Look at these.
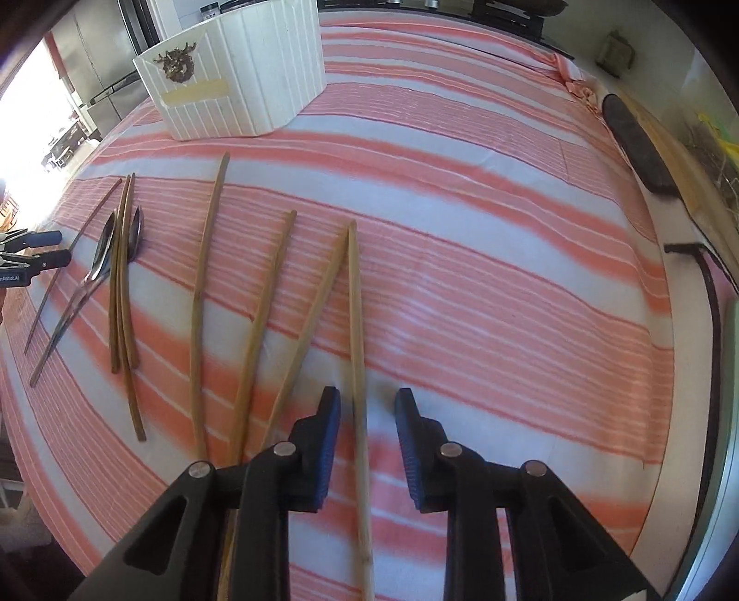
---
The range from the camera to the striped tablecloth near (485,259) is 14.6 cm.
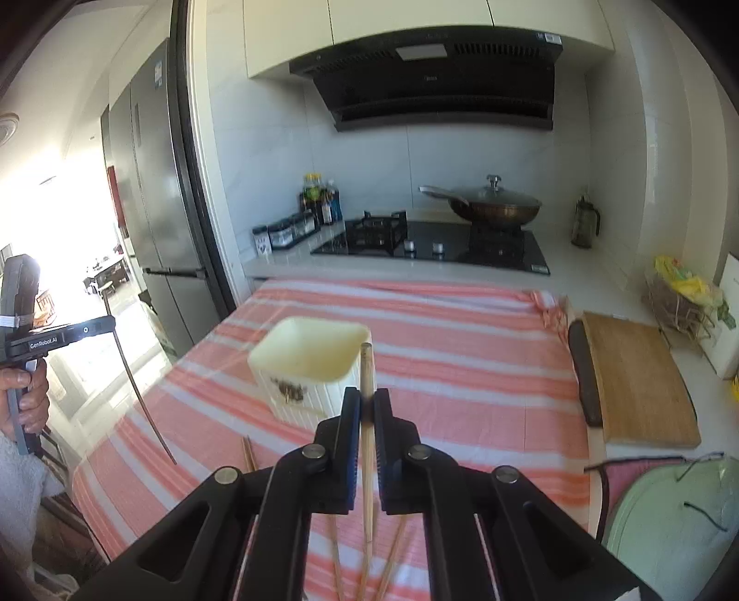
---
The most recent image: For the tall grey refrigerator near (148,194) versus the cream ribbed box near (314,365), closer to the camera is the cream ribbed box.
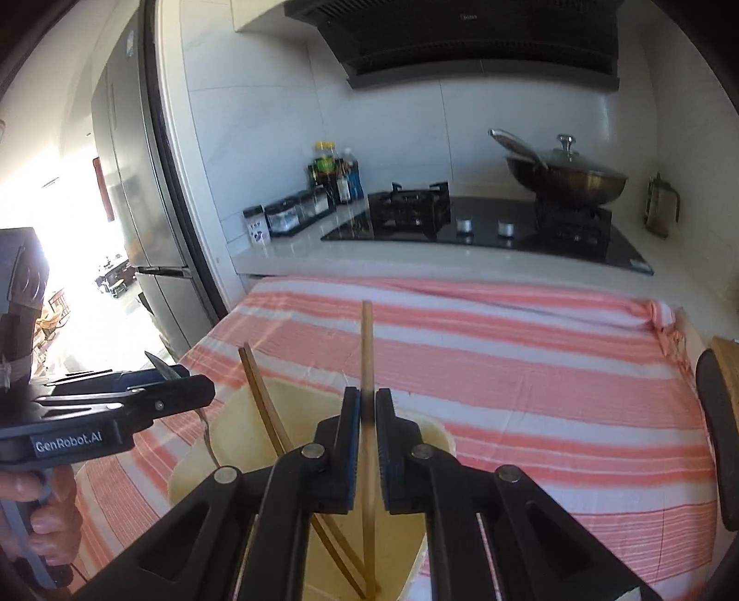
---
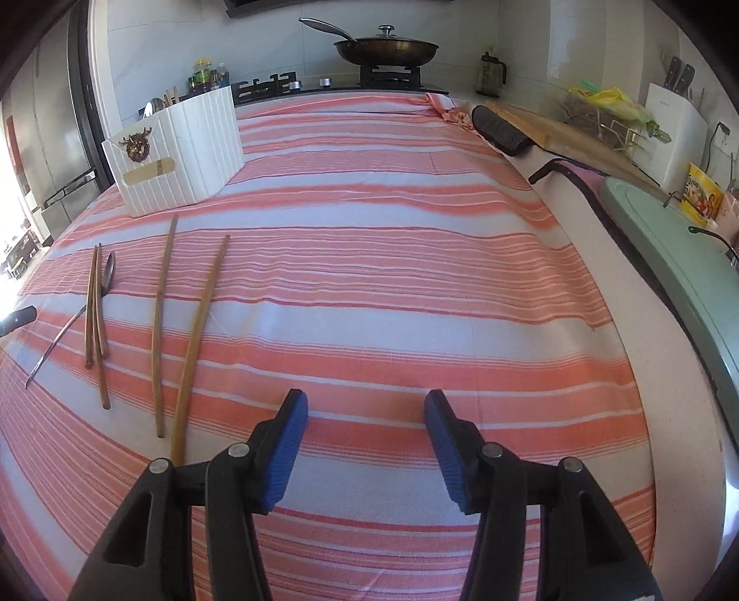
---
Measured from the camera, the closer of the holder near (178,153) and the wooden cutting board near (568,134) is the holder.
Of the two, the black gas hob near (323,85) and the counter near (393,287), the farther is the black gas hob.
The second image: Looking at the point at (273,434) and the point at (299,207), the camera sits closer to the point at (273,434).
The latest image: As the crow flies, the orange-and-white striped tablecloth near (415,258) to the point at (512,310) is 7.1 cm.
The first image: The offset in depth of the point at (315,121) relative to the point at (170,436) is 8.4 cm.
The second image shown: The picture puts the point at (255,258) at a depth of 98.6 cm.
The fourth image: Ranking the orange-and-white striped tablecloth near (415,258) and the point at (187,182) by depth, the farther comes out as the point at (187,182).
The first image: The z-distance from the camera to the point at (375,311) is 13.8 cm.
